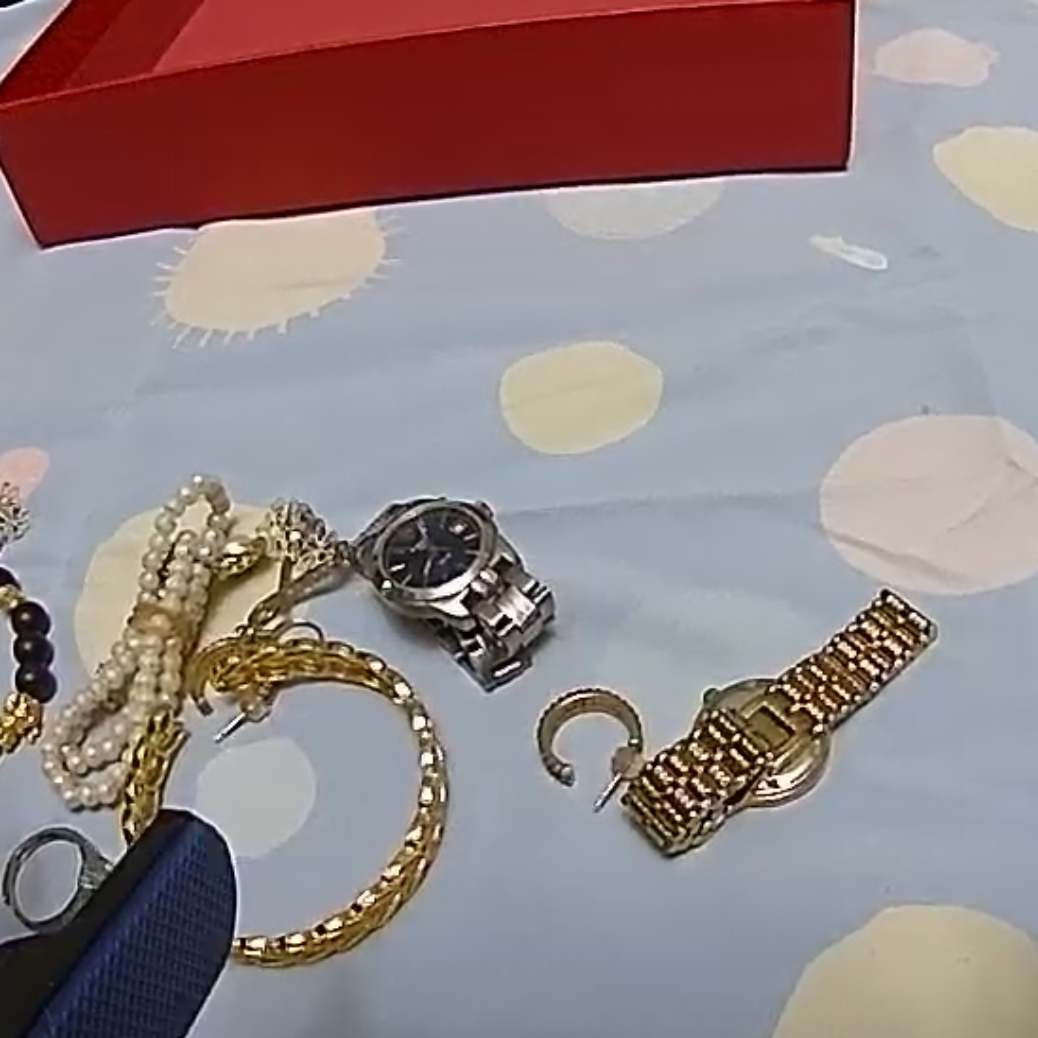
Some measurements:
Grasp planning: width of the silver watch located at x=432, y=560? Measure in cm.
2.1 centimetres
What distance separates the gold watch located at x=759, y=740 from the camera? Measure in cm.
18.7 centimetres
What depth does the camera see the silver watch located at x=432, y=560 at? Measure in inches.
7.9 inches
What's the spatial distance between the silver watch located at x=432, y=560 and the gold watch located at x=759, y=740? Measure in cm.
6.5 centimetres
